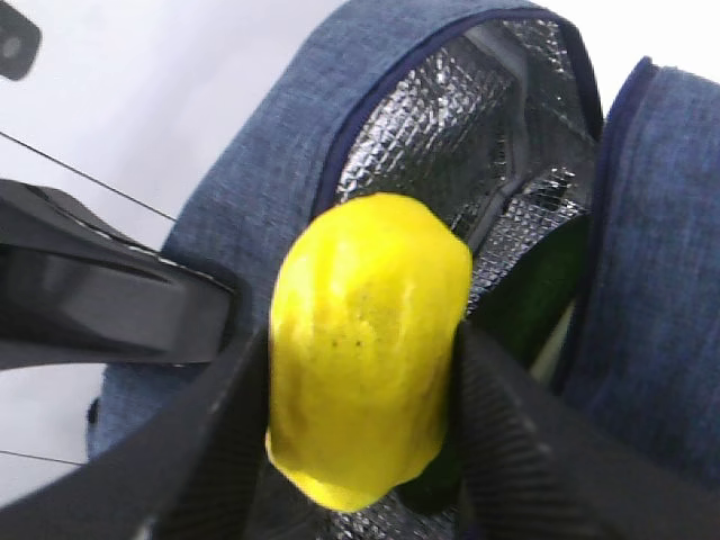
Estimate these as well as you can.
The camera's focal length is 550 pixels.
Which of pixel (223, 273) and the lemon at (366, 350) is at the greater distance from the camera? pixel (223, 273)
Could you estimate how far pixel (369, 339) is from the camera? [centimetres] 10.2 centimetres
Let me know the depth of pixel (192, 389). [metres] 0.092 metres
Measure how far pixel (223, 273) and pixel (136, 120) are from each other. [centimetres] 50.8 centimetres
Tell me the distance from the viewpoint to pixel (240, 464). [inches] 4.1 inches
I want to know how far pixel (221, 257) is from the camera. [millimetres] 157 millimetres
